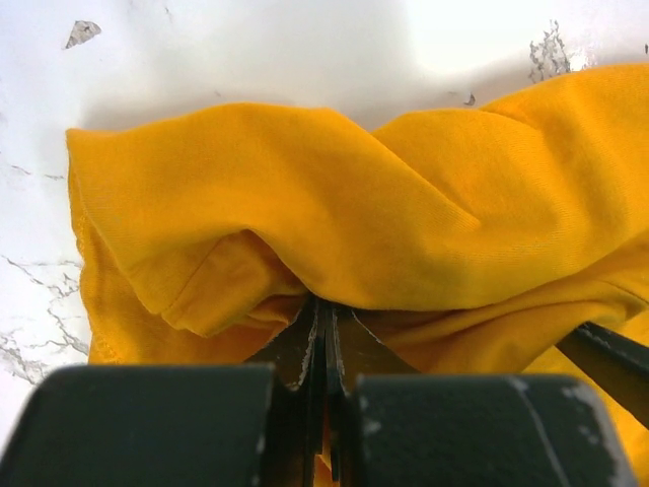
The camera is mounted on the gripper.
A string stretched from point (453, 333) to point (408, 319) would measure 1.5 cm.
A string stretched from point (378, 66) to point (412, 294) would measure 7.6 cm.
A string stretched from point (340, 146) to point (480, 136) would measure 4.0 cm.
